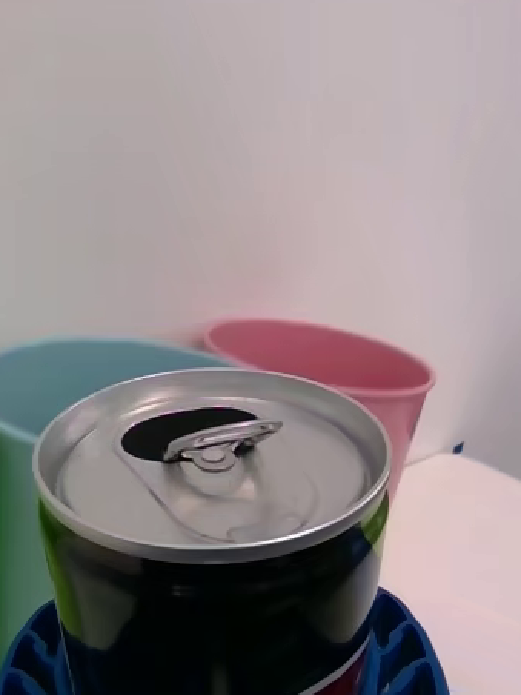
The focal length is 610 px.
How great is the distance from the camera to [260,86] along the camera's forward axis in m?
0.43

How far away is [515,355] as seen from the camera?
942 mm

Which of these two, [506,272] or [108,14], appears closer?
[108,14]

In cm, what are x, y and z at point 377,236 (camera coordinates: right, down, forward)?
(10.8, -10.3, 58.3)

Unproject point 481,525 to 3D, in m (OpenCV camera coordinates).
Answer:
(0.253, 0.204, 0.690)

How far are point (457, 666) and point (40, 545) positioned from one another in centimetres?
36.5

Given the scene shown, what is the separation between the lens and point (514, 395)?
3.280ft

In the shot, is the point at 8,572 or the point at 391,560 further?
the point at 391,560

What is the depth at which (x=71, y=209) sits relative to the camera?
0.35 metres

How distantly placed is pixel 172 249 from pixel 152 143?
0.07m

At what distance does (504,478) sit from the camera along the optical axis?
2.707ft

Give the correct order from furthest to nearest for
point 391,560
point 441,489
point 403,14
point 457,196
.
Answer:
point 441,489 > point 457,196 > point 391,560 > point 403,14

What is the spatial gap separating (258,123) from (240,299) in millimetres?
126

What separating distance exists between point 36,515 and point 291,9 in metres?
0.37

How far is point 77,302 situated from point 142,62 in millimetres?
145

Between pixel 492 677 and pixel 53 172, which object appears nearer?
pixel 53 172

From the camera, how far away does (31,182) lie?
1.094 ft

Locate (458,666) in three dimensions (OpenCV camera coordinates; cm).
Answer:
(15.5, 24.9, 45.8)

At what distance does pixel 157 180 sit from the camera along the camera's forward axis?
39.2cm

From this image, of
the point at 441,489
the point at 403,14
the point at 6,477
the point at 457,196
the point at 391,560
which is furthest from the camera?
the point at 441,489

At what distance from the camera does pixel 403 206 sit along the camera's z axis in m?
0.60

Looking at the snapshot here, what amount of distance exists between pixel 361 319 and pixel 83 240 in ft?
1.05

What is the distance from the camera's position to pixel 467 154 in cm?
64.9
